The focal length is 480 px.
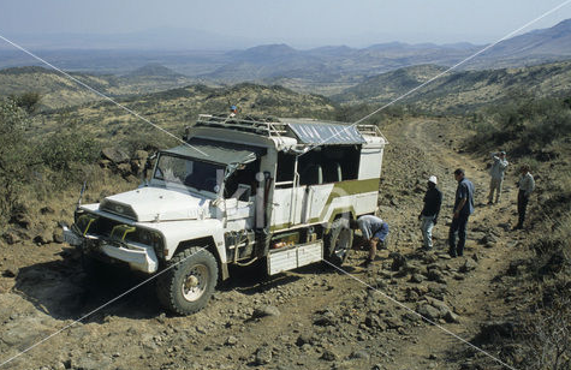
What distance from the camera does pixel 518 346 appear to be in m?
4.67

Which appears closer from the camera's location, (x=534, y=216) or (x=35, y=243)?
(x=35, y=243)

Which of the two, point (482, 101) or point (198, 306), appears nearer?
point (198, 306)

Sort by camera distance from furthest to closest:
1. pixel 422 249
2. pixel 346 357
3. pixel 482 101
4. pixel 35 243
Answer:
pixel 482 101, pixel 422 249, pixel 35 243, pixel 346 357

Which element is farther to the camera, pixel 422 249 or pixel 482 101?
pixel 482 101

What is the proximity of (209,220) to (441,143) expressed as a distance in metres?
22.7

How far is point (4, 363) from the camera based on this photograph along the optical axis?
4.88 meters

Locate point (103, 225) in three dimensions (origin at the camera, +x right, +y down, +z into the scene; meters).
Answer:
(-2.61, 0.58, 6.71)

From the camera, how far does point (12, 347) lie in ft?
17.3

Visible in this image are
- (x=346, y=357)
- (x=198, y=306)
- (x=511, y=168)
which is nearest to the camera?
(x=346, y=357)

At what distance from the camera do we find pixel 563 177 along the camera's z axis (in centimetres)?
1407

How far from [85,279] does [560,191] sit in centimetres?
1152

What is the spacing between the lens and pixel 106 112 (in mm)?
51822

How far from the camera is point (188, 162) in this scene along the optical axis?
7673 millimetres

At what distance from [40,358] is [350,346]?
363 cm

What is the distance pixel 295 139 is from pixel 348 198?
6.77 feet

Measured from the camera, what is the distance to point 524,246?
32.4 feet

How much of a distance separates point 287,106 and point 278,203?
39.8 meters

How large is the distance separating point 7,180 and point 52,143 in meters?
3.27

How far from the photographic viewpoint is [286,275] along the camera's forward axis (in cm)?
886

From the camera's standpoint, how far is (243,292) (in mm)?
7821

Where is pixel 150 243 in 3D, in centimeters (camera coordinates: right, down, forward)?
(-179, 78, 626)

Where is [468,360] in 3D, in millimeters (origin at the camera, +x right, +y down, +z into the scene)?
(1969, 1907, 5274)
